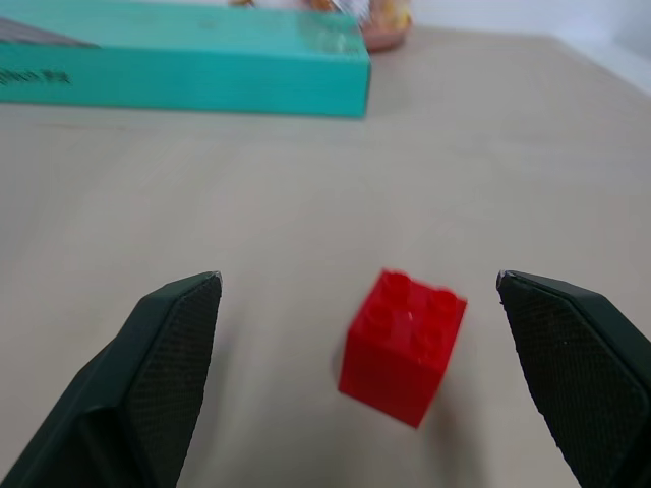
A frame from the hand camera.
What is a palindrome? A palindrome is a word or phrase that reads the same forwards and backwards, such as "level".
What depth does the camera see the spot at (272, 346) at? 0.153 metres.
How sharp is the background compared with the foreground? The background is blurrier
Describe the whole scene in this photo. A red toy brick with round studs on top sits on a pale, flat surface between two dark gripper jaws. Behind it is a long teal box with dark lettering on its side. A few blurry items are partly visible beyond the box at the top of the photo.
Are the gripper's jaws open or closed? Open, with a gap between them
